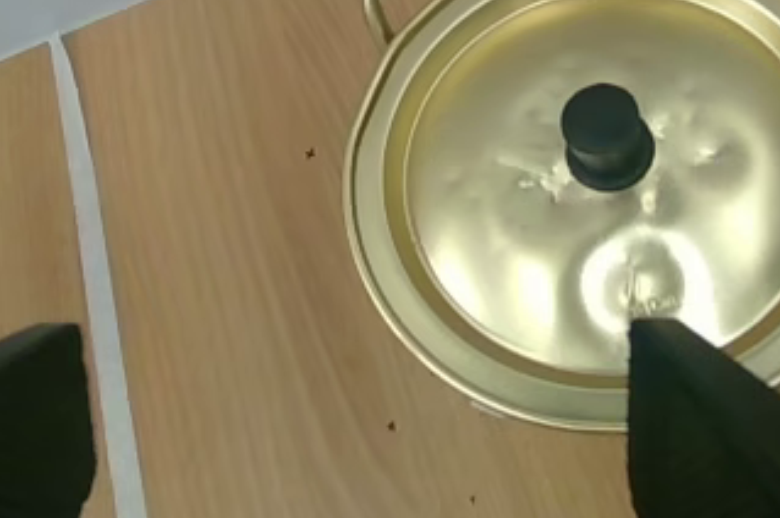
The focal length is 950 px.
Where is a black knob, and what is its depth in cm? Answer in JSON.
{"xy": [607, 133], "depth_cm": 27.4}
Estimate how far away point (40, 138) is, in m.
0.45
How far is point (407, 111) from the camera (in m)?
0.32
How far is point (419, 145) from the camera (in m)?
0.32
